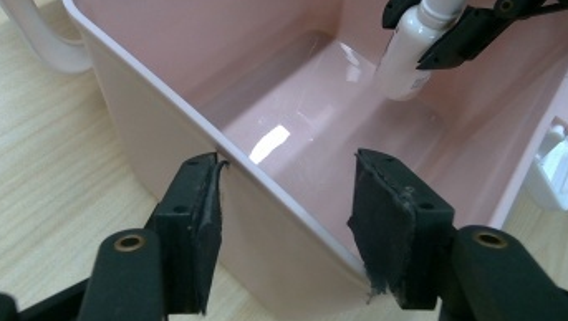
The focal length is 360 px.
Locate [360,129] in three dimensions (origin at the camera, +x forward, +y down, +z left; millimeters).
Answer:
(273, -23, -56)

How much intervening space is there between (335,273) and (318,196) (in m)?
0.145

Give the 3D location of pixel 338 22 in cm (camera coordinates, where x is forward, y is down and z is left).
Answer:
(30.6, -11.8, -4.6)

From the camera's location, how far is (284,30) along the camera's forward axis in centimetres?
28.4

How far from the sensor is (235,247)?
16.0cm

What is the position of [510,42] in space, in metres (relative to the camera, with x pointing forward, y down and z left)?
(0.230, -0.074, -0.140)

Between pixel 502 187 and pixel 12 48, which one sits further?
pixel 12 48

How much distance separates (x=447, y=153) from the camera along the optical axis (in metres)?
0.261

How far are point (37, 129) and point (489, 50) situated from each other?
0.296 m

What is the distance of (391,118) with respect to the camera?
0.286 meters

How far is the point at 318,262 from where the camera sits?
9.5cm

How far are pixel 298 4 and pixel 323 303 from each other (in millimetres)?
231

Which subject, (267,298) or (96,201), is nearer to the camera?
(267,298)

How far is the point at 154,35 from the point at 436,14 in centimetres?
14.4

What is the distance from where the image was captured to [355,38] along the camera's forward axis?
30.8 cm

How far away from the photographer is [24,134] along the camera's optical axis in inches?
8.28

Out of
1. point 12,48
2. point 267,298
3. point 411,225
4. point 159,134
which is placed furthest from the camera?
point 12,48

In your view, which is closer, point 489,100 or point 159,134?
point 159,134

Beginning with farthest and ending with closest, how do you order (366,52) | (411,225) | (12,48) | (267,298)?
(366,52), (12,48), (267,298), (411,225)

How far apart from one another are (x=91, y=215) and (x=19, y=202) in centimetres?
4.1

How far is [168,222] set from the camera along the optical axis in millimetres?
68

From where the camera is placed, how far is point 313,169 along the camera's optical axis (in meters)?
0.246

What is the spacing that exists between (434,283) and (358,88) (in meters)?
0.235
